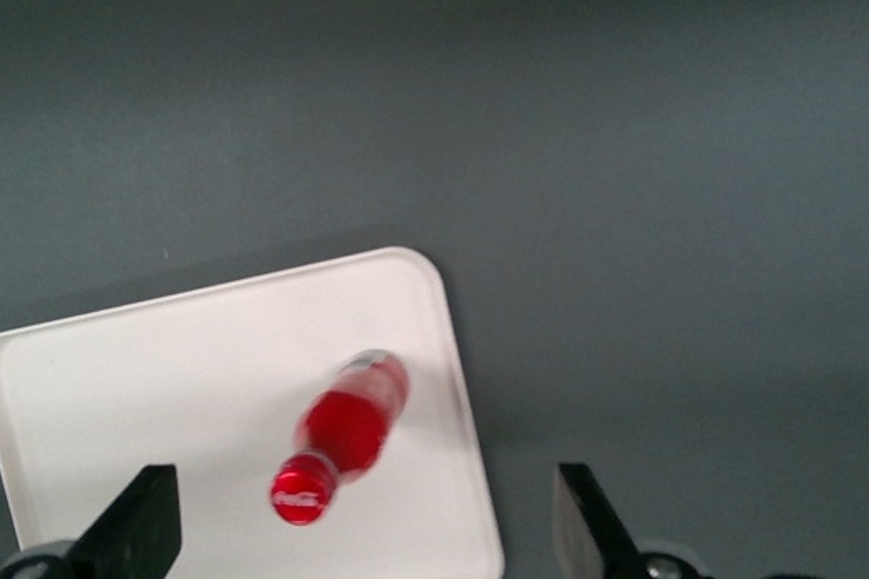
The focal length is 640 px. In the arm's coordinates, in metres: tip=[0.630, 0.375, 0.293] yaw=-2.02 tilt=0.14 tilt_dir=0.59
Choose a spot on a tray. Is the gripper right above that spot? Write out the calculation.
Tray: at (146, 390)
Where the gripper would land: (439, 310)
Error right in the image ≈ -0.213 m
Error up in the image ≈ -0.057 m
Image right, in the arm's axes = (cos(yaw), sin(yaw)) = (cos(-2.02), sin(-2.02)) = (-0.434, -0.901)
Image up, in the arm's axes = (-sin(yaw), cos(yaw)) = (0.901, -0.434)
Move = error right * image right + error up * image up = -0.213 * (-0.434, -0.901) + (-0.057) * (0.901, -0.434) = (0.041, 0.217) m
Goal = tip + move = (0.630, 0.375) + (0.041, 0.217) = (0.671, 0.592) m
Distance to move = sqrt(0.041^2 + 0.217^2) = 0.221 m
Lined up (within 0.02 m)? 0.221 >= 0.02, so no
